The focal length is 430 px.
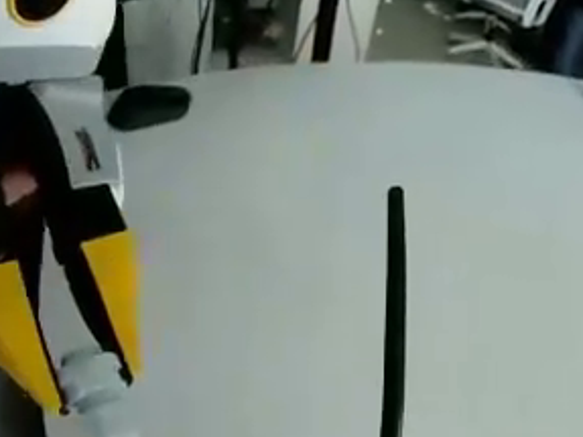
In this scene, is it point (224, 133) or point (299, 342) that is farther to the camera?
point (224, 133)

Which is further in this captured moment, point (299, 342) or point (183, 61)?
point (183, 61)

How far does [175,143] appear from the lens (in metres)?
0.446

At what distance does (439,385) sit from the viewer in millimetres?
270

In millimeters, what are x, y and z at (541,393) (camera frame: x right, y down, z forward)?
(187, 130, 266)

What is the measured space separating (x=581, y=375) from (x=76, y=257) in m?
0.359

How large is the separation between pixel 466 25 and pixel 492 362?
3759mm

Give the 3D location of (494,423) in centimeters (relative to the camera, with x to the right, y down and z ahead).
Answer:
(13.8, 14.1, 24.9)

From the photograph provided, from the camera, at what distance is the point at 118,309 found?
0.424 ft

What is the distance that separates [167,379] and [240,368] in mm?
51

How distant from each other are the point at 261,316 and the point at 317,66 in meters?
0.422

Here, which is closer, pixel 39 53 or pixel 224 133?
pixel 39 53

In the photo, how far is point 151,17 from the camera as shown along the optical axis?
1.568 meters

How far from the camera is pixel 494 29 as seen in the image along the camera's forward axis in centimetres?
296.3

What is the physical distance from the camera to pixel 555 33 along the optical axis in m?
2.240

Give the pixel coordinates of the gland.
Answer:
(98, 403)

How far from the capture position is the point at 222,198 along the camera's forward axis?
391 mm

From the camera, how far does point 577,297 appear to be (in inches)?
13.16

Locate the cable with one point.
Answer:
[391,344]
